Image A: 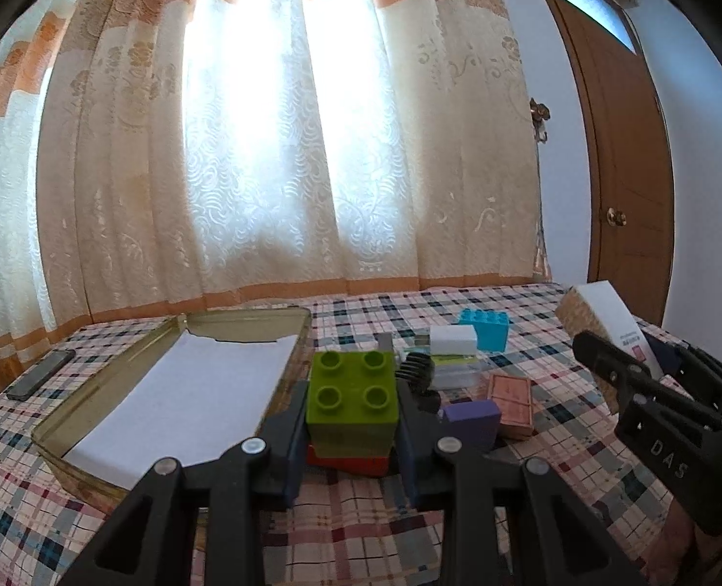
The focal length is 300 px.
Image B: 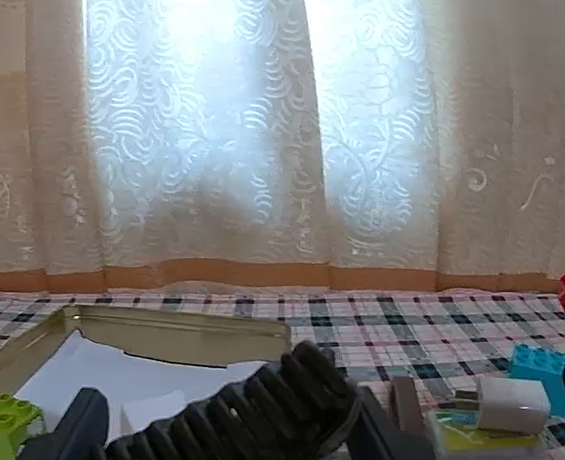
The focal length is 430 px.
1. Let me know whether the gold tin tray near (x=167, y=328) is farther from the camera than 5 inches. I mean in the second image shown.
Yes.
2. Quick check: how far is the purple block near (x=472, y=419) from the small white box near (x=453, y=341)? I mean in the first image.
4.3 inches.
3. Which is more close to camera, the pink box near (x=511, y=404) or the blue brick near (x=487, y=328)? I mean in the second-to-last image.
The pink box.
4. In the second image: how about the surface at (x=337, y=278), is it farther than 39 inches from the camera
No.
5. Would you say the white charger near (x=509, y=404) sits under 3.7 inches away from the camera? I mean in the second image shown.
No.
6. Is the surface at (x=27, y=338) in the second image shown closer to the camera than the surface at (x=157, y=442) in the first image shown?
No.
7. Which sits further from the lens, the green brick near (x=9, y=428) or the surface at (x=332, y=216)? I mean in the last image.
The surface at (x=332, y=216).
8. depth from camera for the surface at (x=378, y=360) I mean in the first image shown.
4.2 inches.
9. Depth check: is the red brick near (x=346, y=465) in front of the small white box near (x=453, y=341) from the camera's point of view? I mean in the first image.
Yes.
